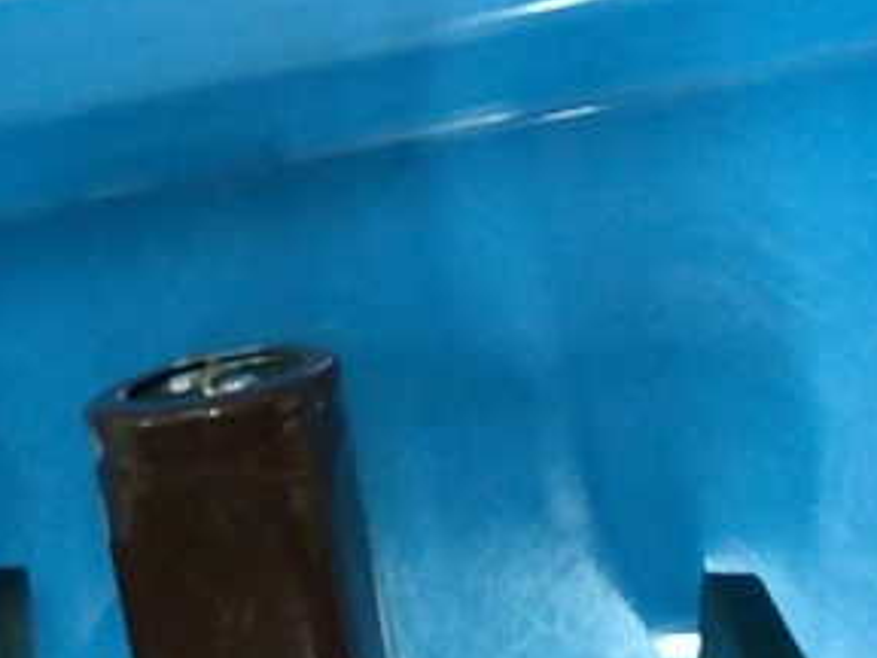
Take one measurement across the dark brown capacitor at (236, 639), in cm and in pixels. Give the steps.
True size ≈ 2.9 cm
Edges: (136, 657), (379, 615)
Size in the image = √((379 − 136)² + (657 − 615)²) = 247 px
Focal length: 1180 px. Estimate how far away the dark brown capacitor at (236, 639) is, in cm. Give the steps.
Distance from the camera = focal length × true size ÷ size in the image = 1180 × 2.9 ÷ 247 = 13.9 cm
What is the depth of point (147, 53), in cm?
12.3
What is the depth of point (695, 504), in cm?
15.7
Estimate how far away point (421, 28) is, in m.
0.12
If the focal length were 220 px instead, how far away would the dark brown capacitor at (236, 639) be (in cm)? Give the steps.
Distance from the camera = focal length × true size ÷ size in the image = 220 × 2.9 ÷ 247 = 2.6 cm
